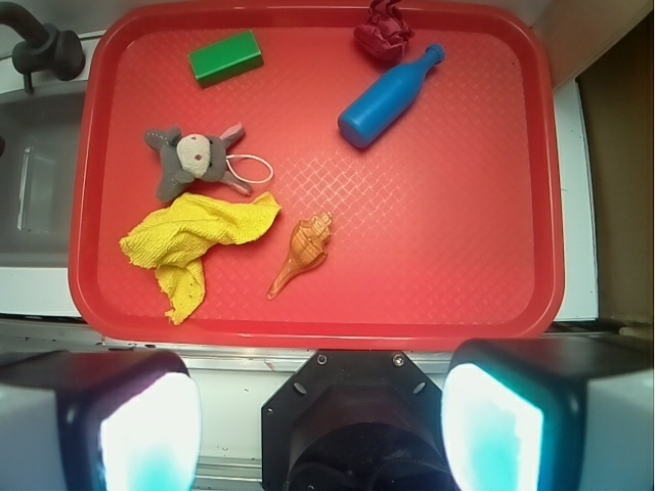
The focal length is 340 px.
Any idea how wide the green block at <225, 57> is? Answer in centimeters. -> 3.5 cm.
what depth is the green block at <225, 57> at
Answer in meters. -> 0.291 m.
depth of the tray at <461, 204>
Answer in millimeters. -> 285 mm.
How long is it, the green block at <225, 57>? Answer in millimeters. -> 63 mm.
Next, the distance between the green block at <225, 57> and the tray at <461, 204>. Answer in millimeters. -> 242 mm.
